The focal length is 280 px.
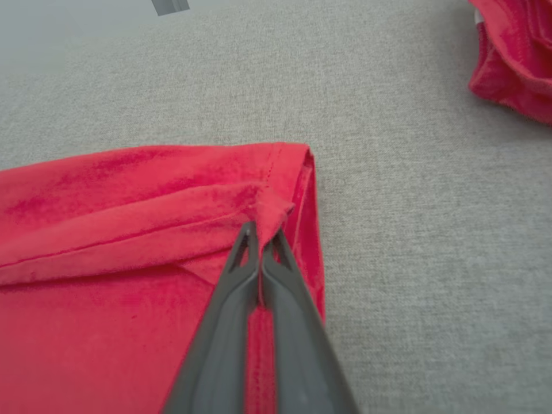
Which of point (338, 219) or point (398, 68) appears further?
point (398, 68)

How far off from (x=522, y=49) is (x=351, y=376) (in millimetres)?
160

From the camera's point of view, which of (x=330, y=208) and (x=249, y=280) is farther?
(x=330, y=208)

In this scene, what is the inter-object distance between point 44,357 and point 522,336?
0.193 metres

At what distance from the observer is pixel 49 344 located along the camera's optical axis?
4.54 inches

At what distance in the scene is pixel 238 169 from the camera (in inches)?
5.08

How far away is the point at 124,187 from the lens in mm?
142

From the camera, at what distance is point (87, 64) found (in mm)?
246

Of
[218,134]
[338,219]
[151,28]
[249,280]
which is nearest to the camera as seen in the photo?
[249,280]

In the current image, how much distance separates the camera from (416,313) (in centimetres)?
11.6

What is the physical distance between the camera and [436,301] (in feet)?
0.384

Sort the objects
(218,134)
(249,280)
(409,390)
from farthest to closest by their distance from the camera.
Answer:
(218,134)
(409,390)
(249,280)

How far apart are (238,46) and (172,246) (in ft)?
0.588

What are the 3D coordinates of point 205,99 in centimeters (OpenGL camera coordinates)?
(-4.8, 7.4, -19.0)

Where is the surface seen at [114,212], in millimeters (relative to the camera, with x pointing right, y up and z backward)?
(-77, -3, -129)

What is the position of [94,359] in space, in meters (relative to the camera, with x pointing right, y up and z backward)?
(-0.076, -0.064, -0.111)

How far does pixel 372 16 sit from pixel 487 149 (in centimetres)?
14.6

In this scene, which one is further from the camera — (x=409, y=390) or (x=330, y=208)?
(x=330, y=208)

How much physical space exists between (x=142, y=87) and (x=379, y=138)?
0.572 ft

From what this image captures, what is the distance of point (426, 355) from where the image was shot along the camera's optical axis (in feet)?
0.358

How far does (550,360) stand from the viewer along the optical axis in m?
0.104

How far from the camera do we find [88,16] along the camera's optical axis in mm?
569

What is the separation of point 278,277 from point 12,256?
0.142 meters
